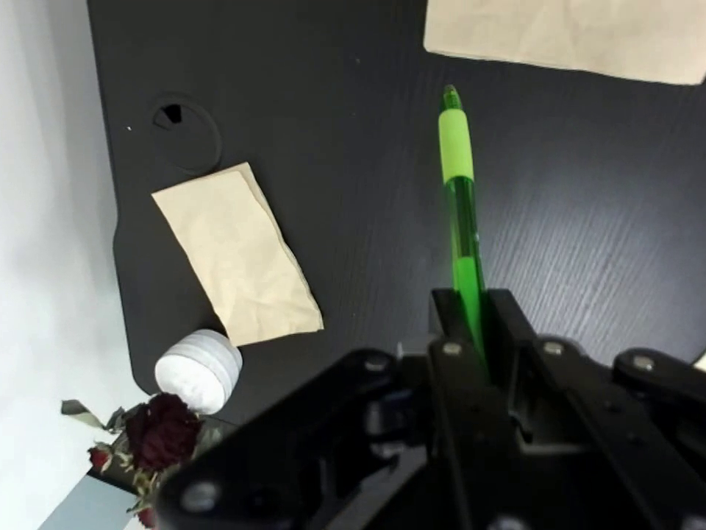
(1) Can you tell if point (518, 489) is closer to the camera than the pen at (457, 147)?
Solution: Yes
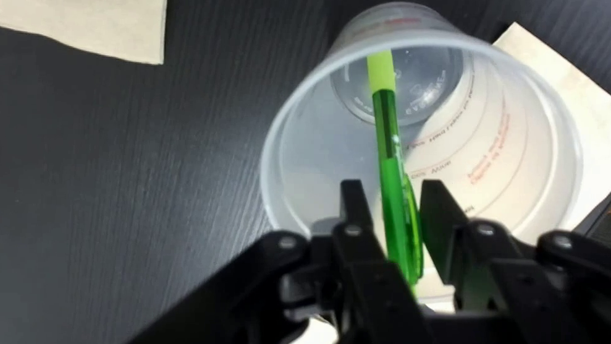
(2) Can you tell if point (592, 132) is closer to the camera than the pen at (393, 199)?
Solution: No
